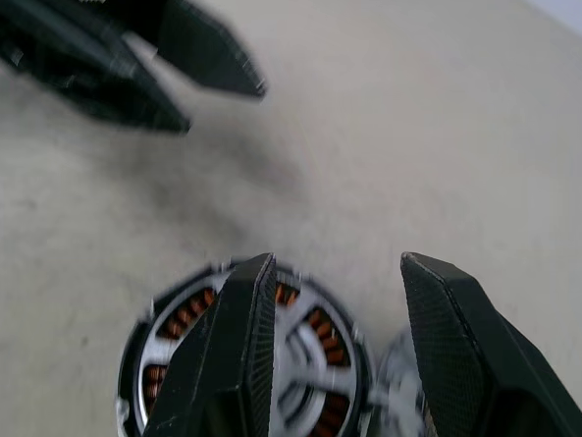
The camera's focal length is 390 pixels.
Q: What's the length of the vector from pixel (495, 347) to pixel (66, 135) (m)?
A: Looks like 0.213 m.
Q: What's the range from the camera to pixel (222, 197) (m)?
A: About 0.201 m from the camera.
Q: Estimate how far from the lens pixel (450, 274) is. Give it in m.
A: Pixel (450, 274) sits about 0.079 m away.
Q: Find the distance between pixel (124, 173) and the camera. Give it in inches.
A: I'd estimate 7.7 in.
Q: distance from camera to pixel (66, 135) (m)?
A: Looks like 0.200 m.
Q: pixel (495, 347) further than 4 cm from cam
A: Yes
